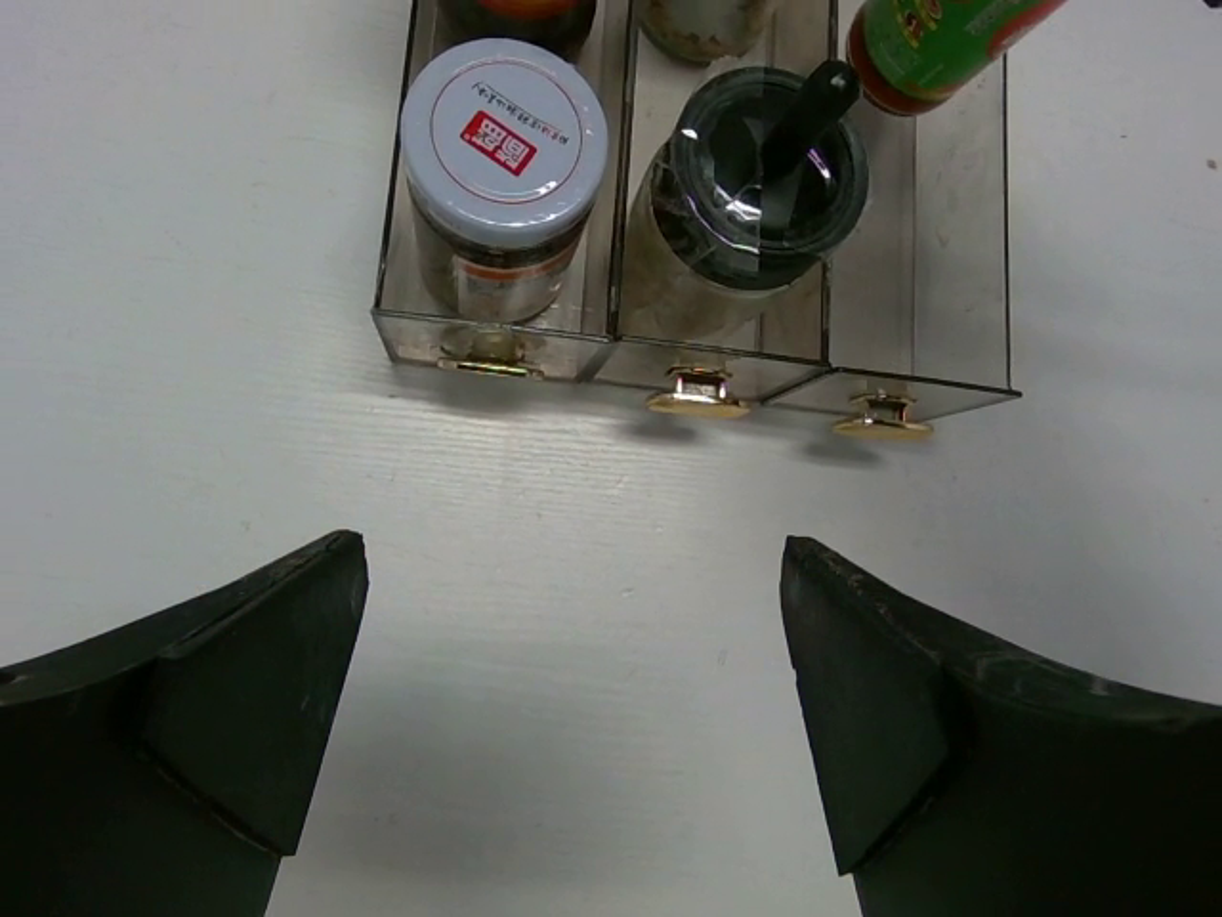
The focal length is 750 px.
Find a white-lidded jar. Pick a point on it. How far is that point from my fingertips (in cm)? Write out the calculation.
Where the fingertips would meet: at (569, 550), depth ≈ 14.9 cm
White-lidded jar: at (503, 125), depth ≈ 21.9 cm
Forward = object depth - fingertip depth = 21.9 - 14.9 = 7.0 cm
Right of the fingertips ≈ -2.2 cm
Down from the fingertips ≈ -11.7 cm
Straight-line distance = √(forward² + right² + down²) = √(7.0² + (-2.2)² + (-11.7)²) = 13.8 cm
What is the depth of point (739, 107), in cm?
21.7
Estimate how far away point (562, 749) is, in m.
0.30
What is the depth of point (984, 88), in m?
0.32
